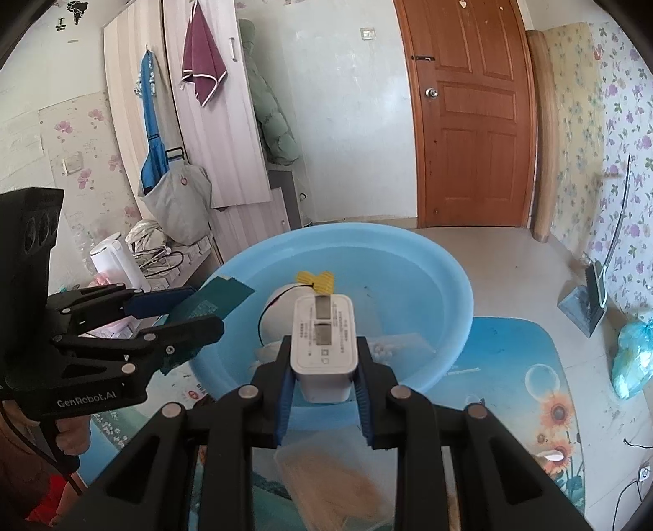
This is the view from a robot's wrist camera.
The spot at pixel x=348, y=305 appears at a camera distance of 11.3cm.
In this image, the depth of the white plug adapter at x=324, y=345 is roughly 10.0cm.
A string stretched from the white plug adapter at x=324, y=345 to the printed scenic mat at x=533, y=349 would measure 26.3cm.
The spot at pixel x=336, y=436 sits 18.0cm from the camera.
